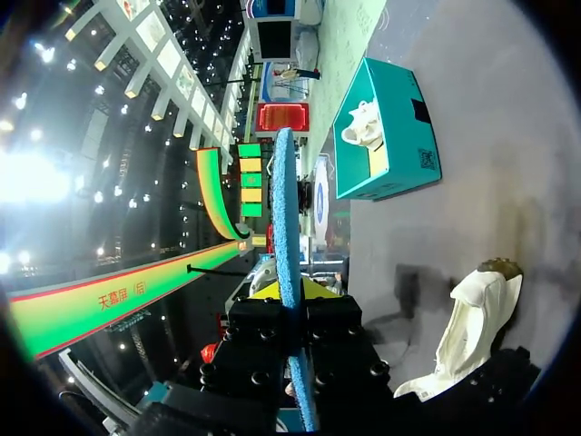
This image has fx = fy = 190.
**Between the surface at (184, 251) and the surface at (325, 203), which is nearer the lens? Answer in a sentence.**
It's the surface at (325, 203).

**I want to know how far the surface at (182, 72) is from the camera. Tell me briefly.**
Around 5.10 meters.

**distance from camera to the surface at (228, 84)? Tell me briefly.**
About 7.66 meters.

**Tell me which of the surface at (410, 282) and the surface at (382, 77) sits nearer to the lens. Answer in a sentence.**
That would be the surface at (382, 77).

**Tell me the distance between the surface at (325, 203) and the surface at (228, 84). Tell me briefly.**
About 7.67 meters, straight-line.

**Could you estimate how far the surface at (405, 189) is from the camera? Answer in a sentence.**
I'd say 0.43 meters.

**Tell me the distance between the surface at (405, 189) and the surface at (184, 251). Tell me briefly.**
Around 8.05 meters, point to point.

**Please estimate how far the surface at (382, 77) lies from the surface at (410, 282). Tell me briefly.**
Somewhere around 0.50 meters.

